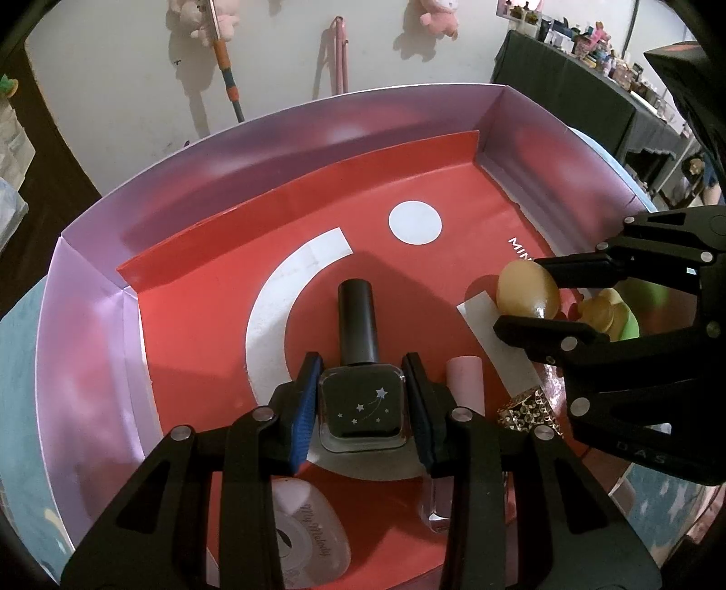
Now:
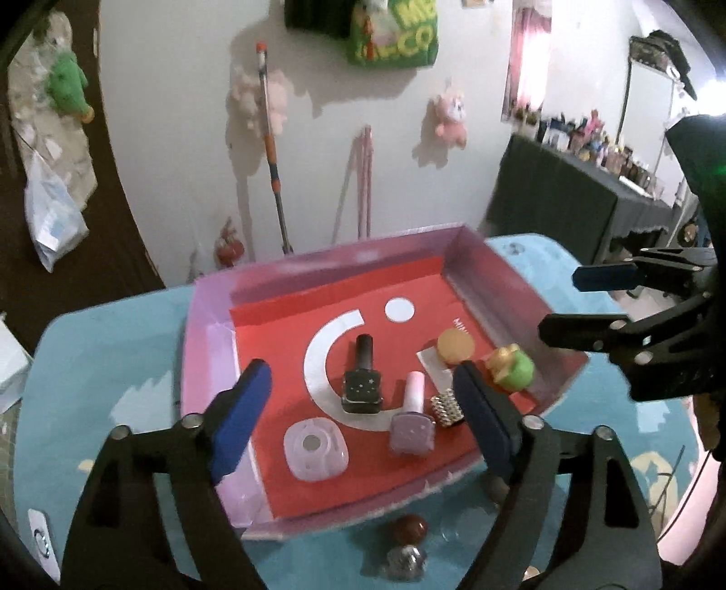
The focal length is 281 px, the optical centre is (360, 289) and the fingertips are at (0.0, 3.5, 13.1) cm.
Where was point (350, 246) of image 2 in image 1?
[312, 115]
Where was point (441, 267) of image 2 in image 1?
[474, 149]
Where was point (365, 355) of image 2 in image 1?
[358, 325]
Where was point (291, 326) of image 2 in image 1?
[224, 274]
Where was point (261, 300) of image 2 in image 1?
[171, 235]
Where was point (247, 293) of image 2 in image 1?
[151, 227]
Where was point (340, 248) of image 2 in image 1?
[295, 121]
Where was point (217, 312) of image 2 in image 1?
[107, 273]
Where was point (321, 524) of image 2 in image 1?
out of view
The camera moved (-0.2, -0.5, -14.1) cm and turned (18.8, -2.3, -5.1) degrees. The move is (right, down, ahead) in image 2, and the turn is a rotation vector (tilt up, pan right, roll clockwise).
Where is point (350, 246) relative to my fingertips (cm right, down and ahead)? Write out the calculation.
In image 1: (312, 115)
Lens distortion: too large to triangulate
Depth ≈ 28.9 cm
Right of the camera = (x − centre x) × depth ÷ focal length = (350 − 360) × 28.9 ÷ 281 = -1.0 cm
Down from the camera = (y − centre y) × depth ÷ focal length = (246 − 289) × 28.9 ÷ 281 = -4.4 cm
From the fingertips = (right, down, depth) − fingertips = (-1.0, -4.4, 28.9) − (0.0, 3.5, 13.1) = (-1.0, -7.9, 15.8) cm
Between the fingers? no
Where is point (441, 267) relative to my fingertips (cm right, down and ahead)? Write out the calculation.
In image 1: (474, 149)
Lens distortion: too large to triangulate
Depth ≈ 34.2 cm
Right of the camera ≈ 10.1 cm
Down from the camera ≈ -2.8 cm
From the fingertips = (right, down, depth) − fingertips = (10.1, -2.8, 34.2) − (0.0, 3.5, 13.1) = (10.1, -6.3, 21.1) cm
Between the fingers? no
